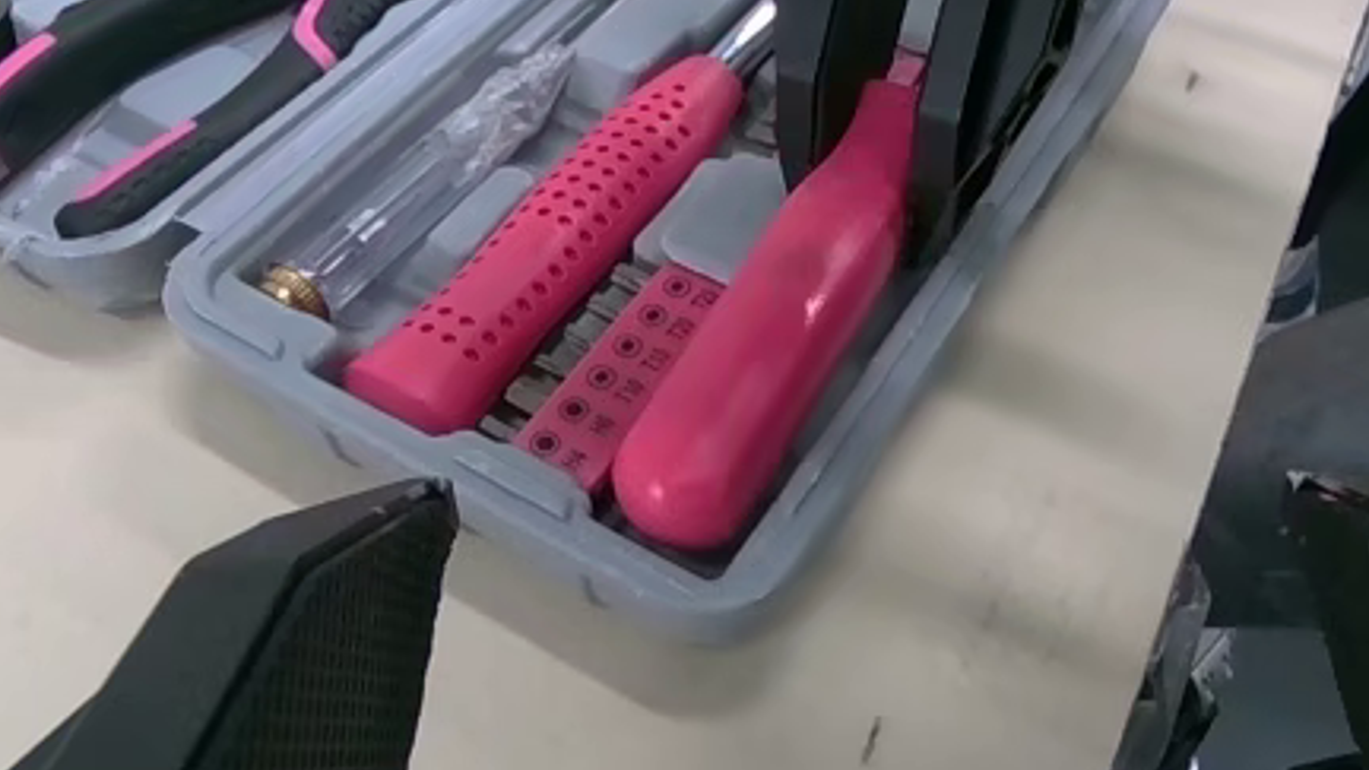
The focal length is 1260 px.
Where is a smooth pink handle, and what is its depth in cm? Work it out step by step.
Position in the image: (711, 435)
Endpoints: (731, 283), (846, 350)
Apparent size = √((846 − 731)² + (350 − 283)²) = 133 px
Real size ≈ 2.1 cm
Depth = focal length × real size / apparent size = 1260 × 2.1 / 133 = 19.9 cm
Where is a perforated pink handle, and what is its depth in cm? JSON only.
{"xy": [438, 372], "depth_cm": 19.6}
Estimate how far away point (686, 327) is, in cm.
20.4
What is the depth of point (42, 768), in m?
0.060
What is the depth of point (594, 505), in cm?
18.9
